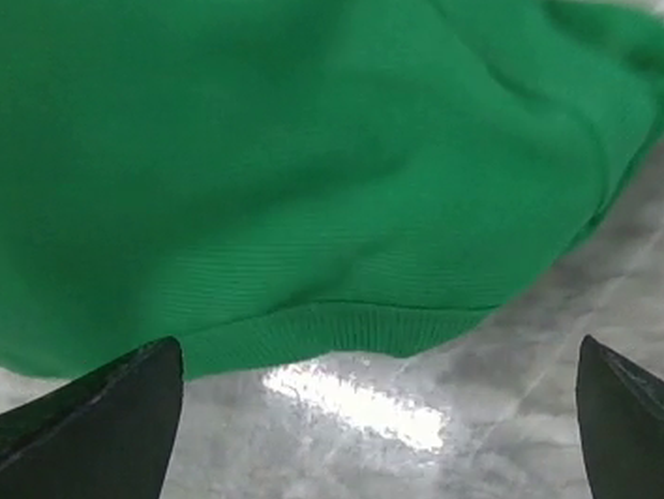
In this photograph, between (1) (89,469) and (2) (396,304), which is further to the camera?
(2) (396,304)

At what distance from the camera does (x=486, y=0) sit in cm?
20.5

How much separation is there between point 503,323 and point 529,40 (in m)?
0.088

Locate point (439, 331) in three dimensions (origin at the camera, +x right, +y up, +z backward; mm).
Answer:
(32, -24, -213)

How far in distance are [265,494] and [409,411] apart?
6.2cm

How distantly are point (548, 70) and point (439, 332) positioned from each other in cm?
8.0

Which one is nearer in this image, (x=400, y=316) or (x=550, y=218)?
(x=550, y=218)

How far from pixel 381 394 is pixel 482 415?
35 millimetres

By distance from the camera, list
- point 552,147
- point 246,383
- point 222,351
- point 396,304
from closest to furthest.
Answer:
point 552,147 → point 396,304 → point 222,351 → point 246,383

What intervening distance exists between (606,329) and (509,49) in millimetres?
90

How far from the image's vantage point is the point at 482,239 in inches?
7.53

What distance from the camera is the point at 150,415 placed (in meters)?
0.135

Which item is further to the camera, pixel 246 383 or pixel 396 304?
pixel 246 383

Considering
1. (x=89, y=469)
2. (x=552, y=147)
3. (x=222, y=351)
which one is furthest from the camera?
(x=222, y=351)

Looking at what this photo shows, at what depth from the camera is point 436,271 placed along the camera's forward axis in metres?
0.198

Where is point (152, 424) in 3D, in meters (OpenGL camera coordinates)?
(-0.032, -0.032, -0.137)

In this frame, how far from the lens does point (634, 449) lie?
0.349 ft

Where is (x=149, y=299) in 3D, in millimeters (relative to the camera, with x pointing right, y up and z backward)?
(-52, -14, -216)

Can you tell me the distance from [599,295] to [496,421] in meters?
0.052

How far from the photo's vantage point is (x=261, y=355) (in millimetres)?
233

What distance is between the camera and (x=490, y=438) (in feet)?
0.768

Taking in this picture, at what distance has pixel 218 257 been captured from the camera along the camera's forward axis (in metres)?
0.210

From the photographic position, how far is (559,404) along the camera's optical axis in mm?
226
